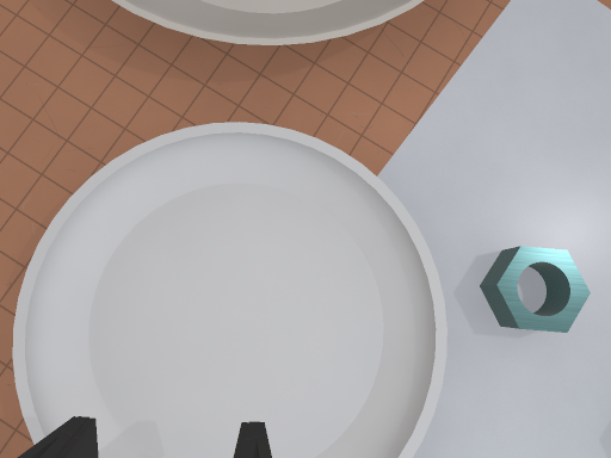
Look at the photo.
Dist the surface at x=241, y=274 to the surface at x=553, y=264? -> approx. 12.3 cm
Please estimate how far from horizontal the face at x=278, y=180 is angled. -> approx. 23°
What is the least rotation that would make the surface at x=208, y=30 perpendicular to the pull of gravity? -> approx. 44°
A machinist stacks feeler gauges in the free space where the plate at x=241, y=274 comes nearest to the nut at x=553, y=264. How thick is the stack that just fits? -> approx. 2.2 cm
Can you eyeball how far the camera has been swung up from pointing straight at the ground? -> approx. 9°
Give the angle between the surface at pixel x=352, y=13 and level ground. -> approx. 39°
